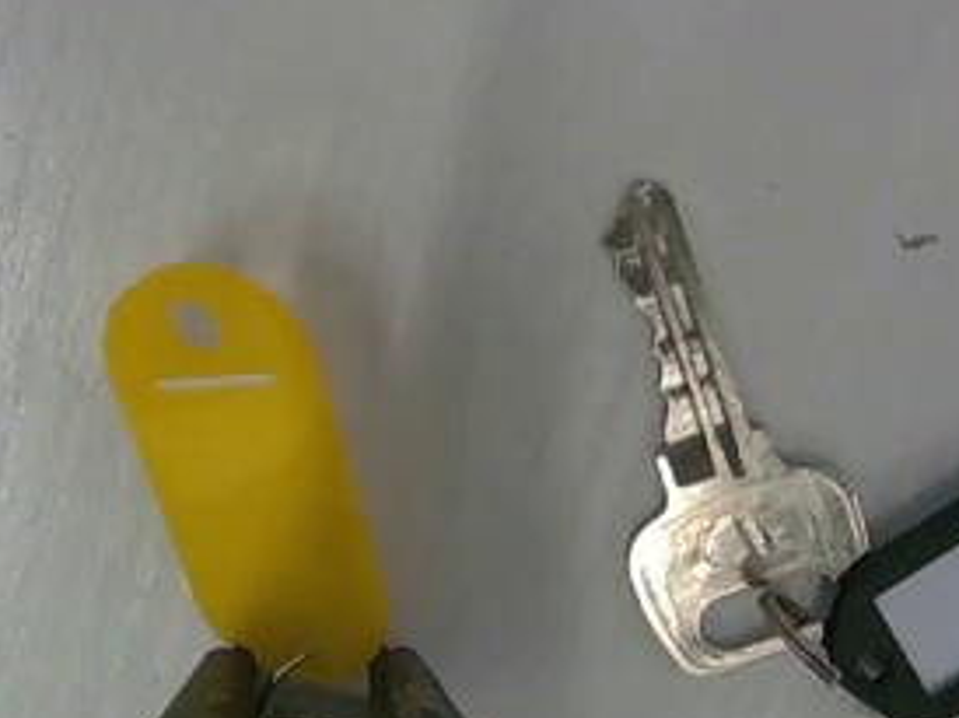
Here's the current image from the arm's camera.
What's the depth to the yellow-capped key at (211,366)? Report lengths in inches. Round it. about 5 inches
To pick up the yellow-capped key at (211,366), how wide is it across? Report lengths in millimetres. about 20 millimetres
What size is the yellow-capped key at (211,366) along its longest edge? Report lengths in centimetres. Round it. about 5 centimetres
